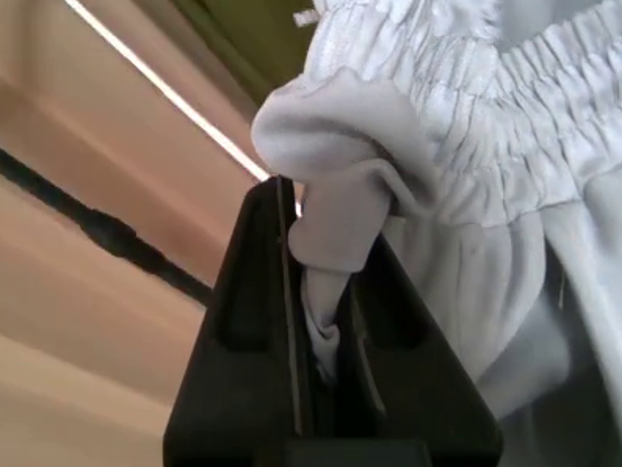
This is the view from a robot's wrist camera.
Query: The spot at pixel column 22, row 245 or the spot at pixel column 115, row 54: which one is farther away from the camera?
Result: The spot at pixel column 22, row 245
Query: Which has the larger distance to the camera, the spot at pixel column 96, row 68 or the spot at pixel column 187, row 202?
Result: The spot at pixel column 187, row 202
Query: Tell me the distance from the camera to the spot at pixel column 91, row 52.
Result: About 55.2 centimetres
Query: Tell me how far into the scene the spot at pixel column 35, row 25 sits, measured from the camera.
Result: About 50.8 centimetres
Query: Quick sanity check: the spot at pixel column 196, row 47 more than 100 centimetres out from the camera?
Result: Nope
Query: distance the spot at pixel column 196, row 47 and the spot at pixel column 115, row 54
Result: About 10.4 centimetres
